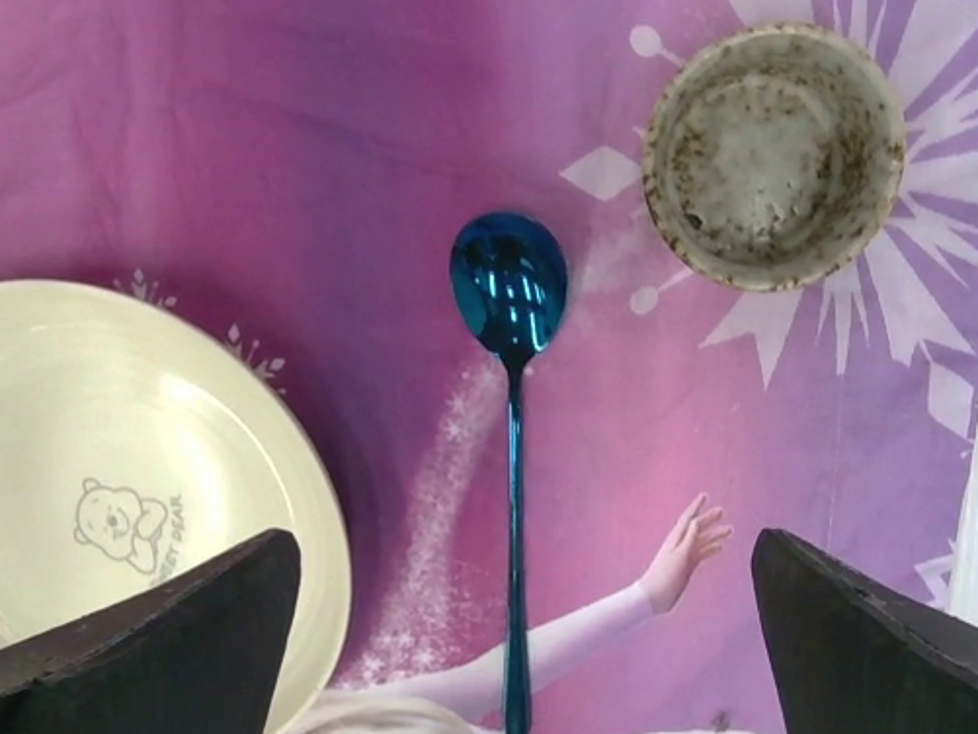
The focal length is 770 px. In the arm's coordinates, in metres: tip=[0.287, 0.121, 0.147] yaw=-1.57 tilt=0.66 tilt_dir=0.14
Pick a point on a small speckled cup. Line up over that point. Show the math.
Small speckled cup: at (779, 133)
Spot straight below the gripper: (564, 415)
Gap right in the picture: about 0.067 m
Gap up in the picture: about 0.094 m
Picture right, in the arm's axes = (cos(yaw), sin(yaw)) = (cos(-1.57), sin(-1.57)) = (0.001, -1.000)
Picture up, in the arm's axes = (-sin(yaw), cos(yaw)) = (1.000, 0.001)
Move = gap right * picture right + gap up * picture up = 0.067 * (0.001, -1.000) + 0.094 * (1.000, 0.001) = (0.094, -0.067) m
New position = tip + move = (0.287, 0.121) + (0.094, -0.067) = (0.381, 0.054) m
Length of the move = sqrt(0.094^2 + (-0.067)^2) = 0.115 m
Lined up before the move (within 0.02 m)? 0.115 >= 0.02, so no
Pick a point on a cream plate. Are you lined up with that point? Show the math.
Cream plate: at (102, 446)
Spot straight below the gripper: (564, 415)
Gap right in the picture: about -0.177 m
Gap up in the picture: about -0.017 m
Picture right, in the arm's axes = (cos(yaw), sin(yaw)) = (cos(-1.57), sin(-1.57)) = (0.001, -1.000)
Picture up, in the arm's axes = (-sin(yaw), cos(yaw)) = (1.000, 0.001)
Move = gap right * picture right + gap up * picture up = -0.177 * (0.001, -1.000) + (-0.017) * (1.000, 0.001) = (-0.017, 0.177) m
New position = tip + move = (0.287, 0.121) + (-0.017, 0.177) = (0.270, 0.298) m
Length of the move = sqrt((-0.017)^2 + 0.177^2) = 0.178 m
Lined up (within 0.02 m)? 0.178 >= 0.02, so no
